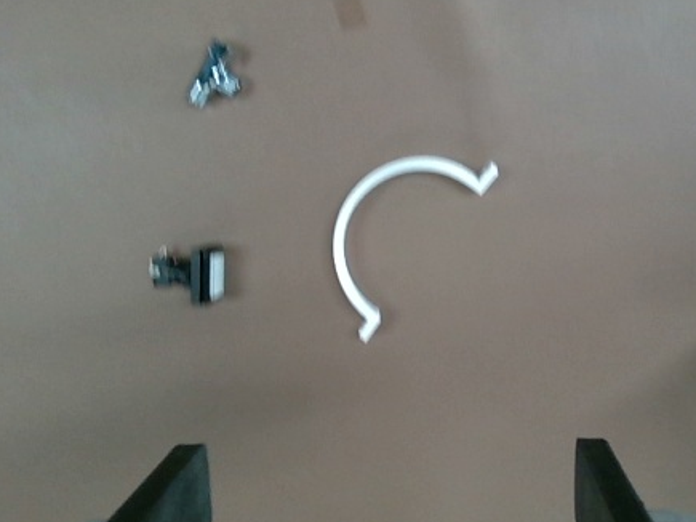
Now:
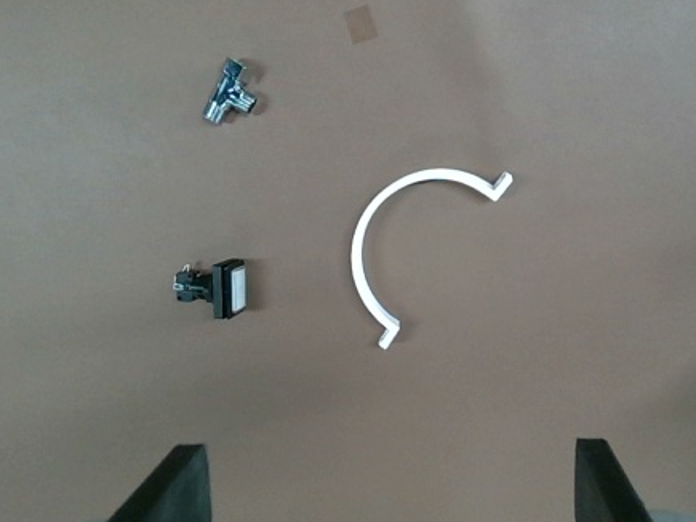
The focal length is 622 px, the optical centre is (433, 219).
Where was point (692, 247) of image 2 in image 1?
[672, 243]
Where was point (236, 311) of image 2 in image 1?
[213, 298]
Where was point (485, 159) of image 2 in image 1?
[471, 150]
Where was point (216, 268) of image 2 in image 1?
[195, 253]
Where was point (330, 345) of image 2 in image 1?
[309, 334]
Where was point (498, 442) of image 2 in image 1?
[477, 436]
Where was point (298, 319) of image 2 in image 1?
[277, 308]
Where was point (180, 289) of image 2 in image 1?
[155, 271]
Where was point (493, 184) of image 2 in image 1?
[478, 176]
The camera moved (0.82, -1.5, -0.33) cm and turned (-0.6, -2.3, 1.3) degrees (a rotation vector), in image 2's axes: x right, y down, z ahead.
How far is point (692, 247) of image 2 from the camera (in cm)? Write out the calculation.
Match in image 1: (672, 243)
Lens distortion: small
Corrected for the turn = (672, 243) rotated by (0.6, 2.3, -1.3) degrees = (701, 231)
Shift in y = 231 - 247 = -16 px
Pixels from centre = 231 - 219 = 12 px
Depth = (focal length * move down - pixels from centre * move ahead) / shift = (622 * (-1.5) - 12 * (-0.33)) / (-16) = (-933 - (-3.96)) / (-16) = -929.04 / (-16) = 58.1 cm
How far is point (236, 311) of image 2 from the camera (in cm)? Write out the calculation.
Match in image 1: (213, 298)
Lens distortion: small
Corrected for the turn = (213, 298) rotated by (0.6, 2.3, -1.3) degrees = (243, 295)
Shift in y = 295 - 311 = -16 px
Pixels from centre = 295 - 219 = 76 px
Depth = (focal length * move down - pixels from centre * move ahead) / shift = (622 * (-1.5) - 76 * (-0.33)) / (-16) = (-933 - (-25.08)) / (-16) = -907.92 / (-16) = 56.7 cm
